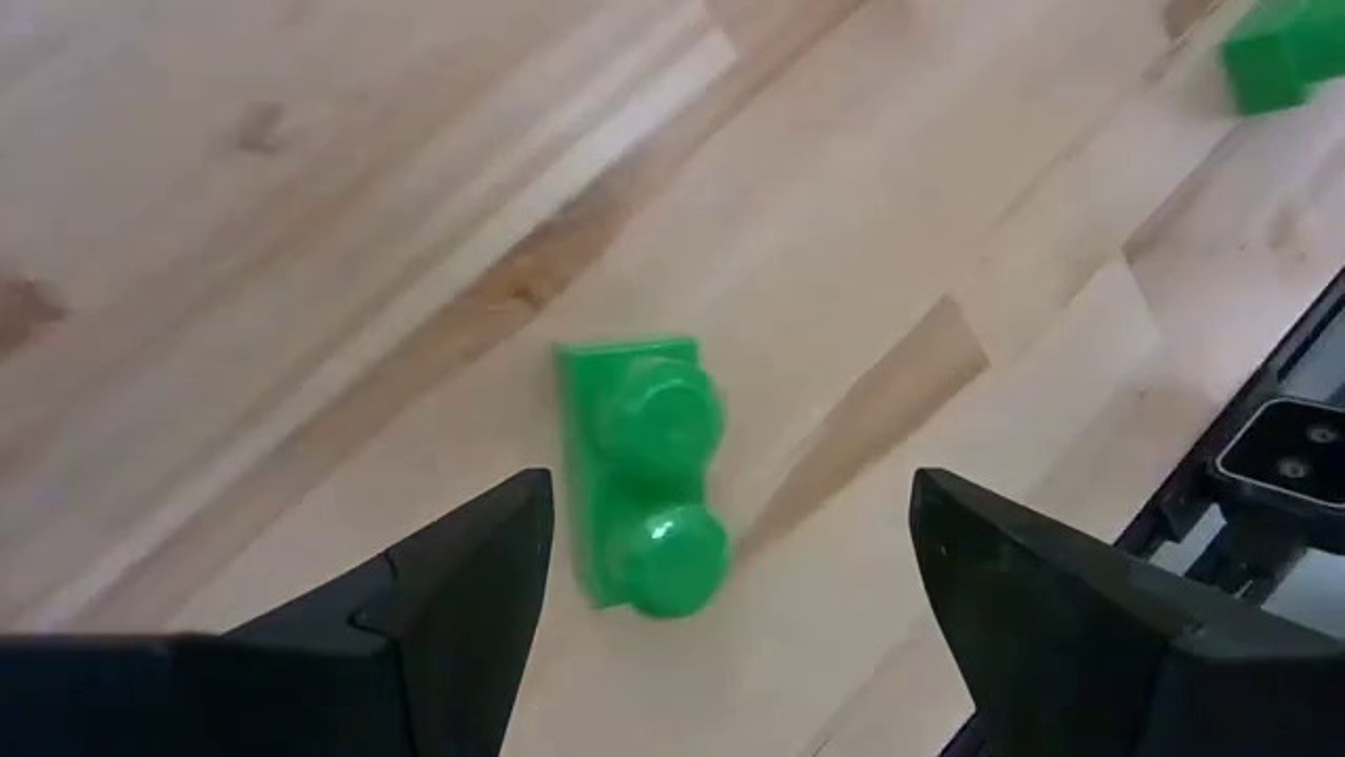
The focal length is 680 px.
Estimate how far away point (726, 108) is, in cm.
18.0
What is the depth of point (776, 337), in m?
0.196
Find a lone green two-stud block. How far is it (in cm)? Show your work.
Pixel: (642, 478)
Endpoints: (635, 342), (655, 617)
Span in pixels = sqrt((655 - 635)^2 + (617 - 342)^2) = 276 px
Physical span ≈ 6.4 cm
Depth = focal length * physical span / span in pixels = 680 * 6.4 / 276 = 15.8 cm
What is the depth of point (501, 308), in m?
0.167
